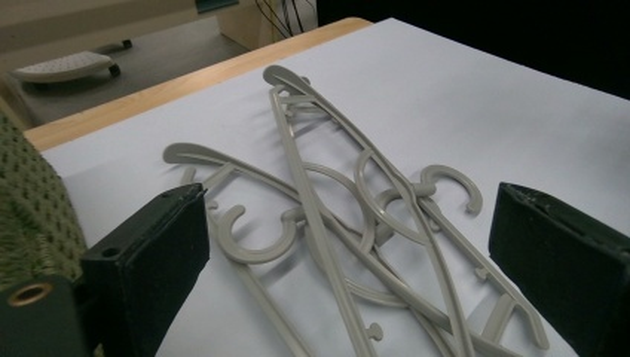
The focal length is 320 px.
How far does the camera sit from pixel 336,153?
about 36.5 centimetres
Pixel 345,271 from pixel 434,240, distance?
about 8.6 centimetres
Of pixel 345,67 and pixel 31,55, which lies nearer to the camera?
pixel 345,67
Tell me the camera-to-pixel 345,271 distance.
about 26.4 centimetres
